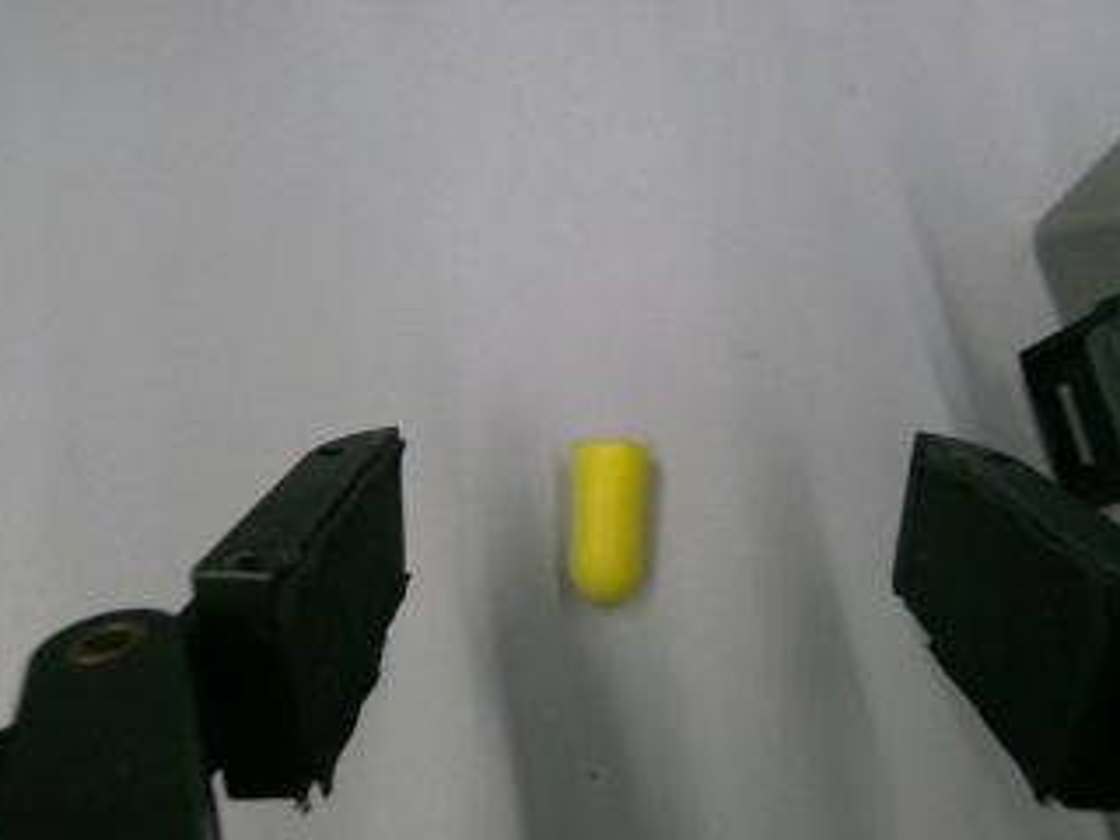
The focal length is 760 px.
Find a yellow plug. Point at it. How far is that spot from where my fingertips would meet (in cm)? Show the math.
Where the fingertips would meet: at (636, 464), depth ≈ 11.2 cm
Yellow plug: at (607, 523), depth ≈ 11.6 cm
Forward = object depth − fingertip depth = 11.6 − 11.2 = 0.4 cm
Right of the fingertips ≈ -0.4 cm
Down from the fingertips ≈ 0.9 cm
Straight-line distance = √(forward² + right² + down²) = √(0.4² + (-0.4)² + 0.9²) = 1.1 cm
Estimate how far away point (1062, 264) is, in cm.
12.8
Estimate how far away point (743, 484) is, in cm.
12.7
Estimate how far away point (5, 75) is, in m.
0.159
